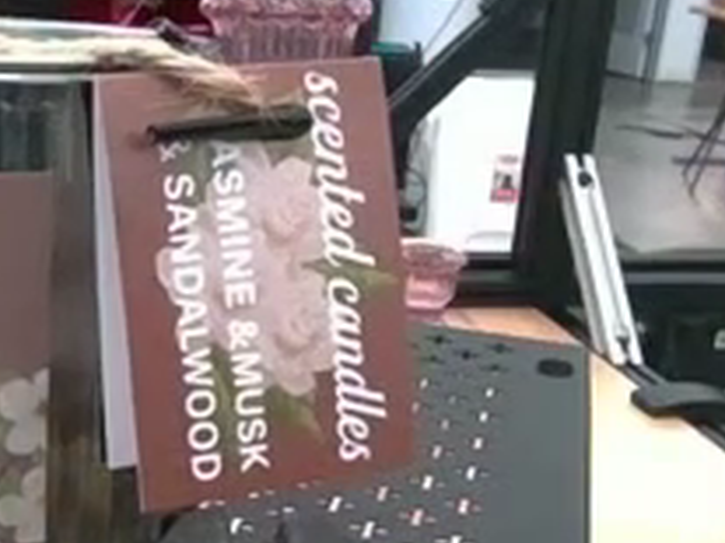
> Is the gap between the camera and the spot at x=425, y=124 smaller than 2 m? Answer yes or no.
yes
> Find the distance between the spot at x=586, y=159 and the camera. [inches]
33.4 in
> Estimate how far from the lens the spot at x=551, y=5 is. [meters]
0.827 m
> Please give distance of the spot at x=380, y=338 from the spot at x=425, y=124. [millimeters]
755 mm
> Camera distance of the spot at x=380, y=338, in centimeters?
13.9 cm
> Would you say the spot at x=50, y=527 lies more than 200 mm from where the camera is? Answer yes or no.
no
